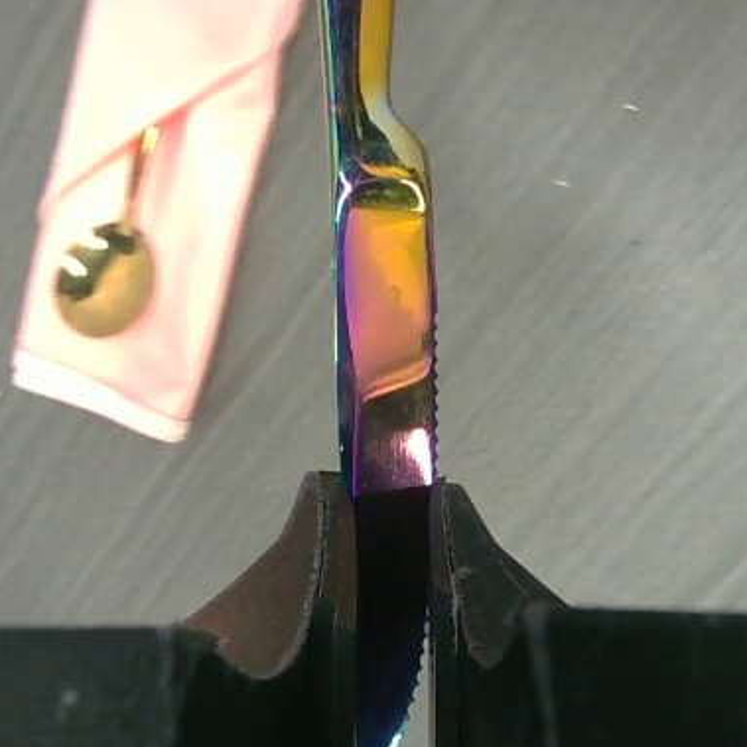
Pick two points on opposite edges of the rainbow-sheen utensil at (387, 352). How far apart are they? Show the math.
Actual size: about 1.7 cm
Edges: (337, 355), (433, 351)
Size in the image = sqrt((433 - 337)^2 + (355 - 351)^2) = 96 px
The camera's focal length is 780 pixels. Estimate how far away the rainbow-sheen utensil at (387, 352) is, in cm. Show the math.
Depth = focal length * actual size / size in the image = 780 * 1.7 / 96 = 13.8 cm
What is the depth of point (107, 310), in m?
0.303
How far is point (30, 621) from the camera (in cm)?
36.7
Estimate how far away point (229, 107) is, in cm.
29.0
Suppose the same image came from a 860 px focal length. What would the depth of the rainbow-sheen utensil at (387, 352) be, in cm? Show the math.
Depth = focal length * actual size / size in the image = 860 * 1.7 / 96 = 15.2 cm
